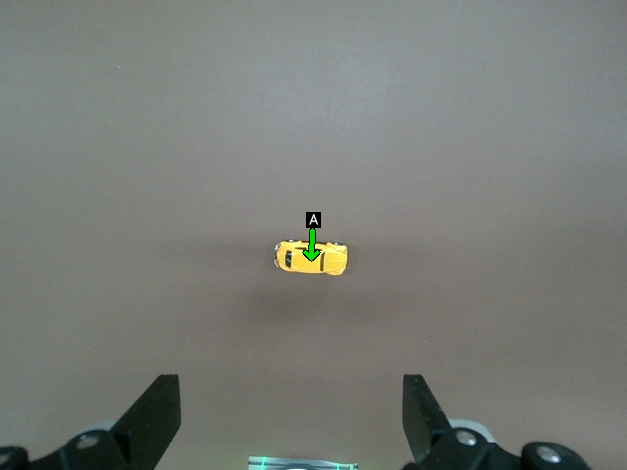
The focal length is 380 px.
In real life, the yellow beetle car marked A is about 110 mm long.
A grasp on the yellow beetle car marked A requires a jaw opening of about 46 mm.
